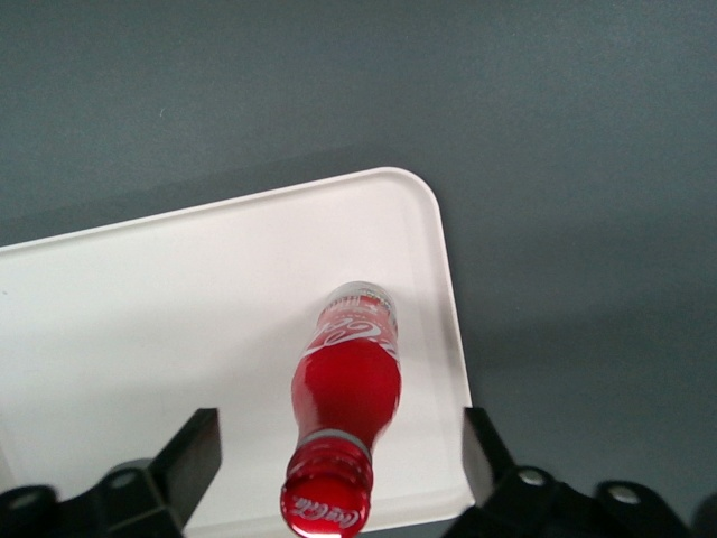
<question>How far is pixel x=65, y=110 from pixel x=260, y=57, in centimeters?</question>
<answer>Roughly 14 centimeters</answer>
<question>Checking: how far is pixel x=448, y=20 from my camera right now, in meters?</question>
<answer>Roughly 0.28 meters</answer>
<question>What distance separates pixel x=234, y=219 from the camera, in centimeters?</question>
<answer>Roughly 30 centimeters</answer>
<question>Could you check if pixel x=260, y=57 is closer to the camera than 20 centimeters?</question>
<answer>No</answer>
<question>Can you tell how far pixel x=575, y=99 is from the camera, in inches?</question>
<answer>Roughly 11 inches</answer>
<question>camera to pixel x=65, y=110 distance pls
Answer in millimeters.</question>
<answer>Roughly 293 millimeters</answer>
